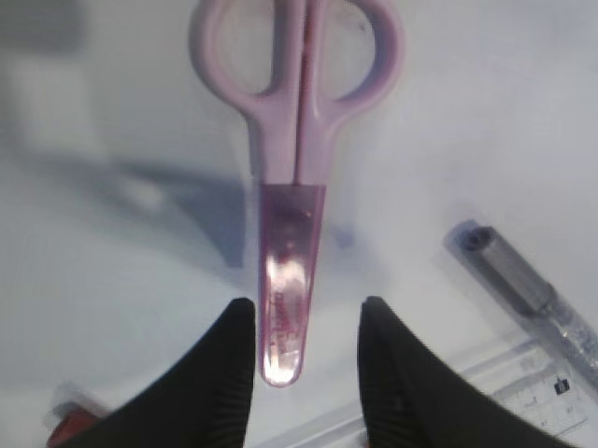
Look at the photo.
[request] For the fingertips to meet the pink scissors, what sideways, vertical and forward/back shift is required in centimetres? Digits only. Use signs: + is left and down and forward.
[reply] [0, -5, 3]
